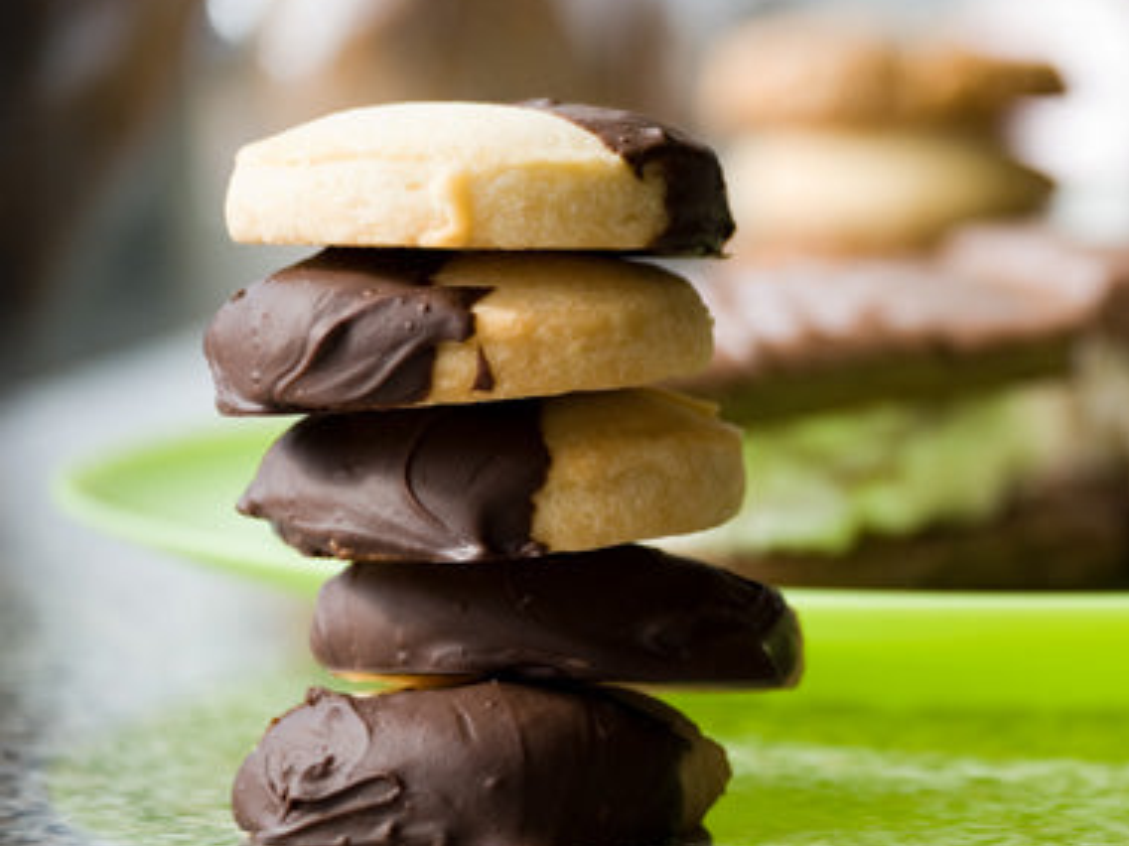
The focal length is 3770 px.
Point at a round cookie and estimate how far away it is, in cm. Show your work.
Location: (481, 180)
Edge pixels: (230, 180), (725, 186)
Size in the image = sqrt((725 - 230)^2 + (186 - 180)^2) = 495 px
Actual size: about 4.8 cm
Distance from the camera = focal length * actual size / size in the image = 3770 * 4.8 / 495 = 36.6 cm
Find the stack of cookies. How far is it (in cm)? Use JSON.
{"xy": [493, 481], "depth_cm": 36.7}
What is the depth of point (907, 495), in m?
0.53
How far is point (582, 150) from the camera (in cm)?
36.5
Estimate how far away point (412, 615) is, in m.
0.37
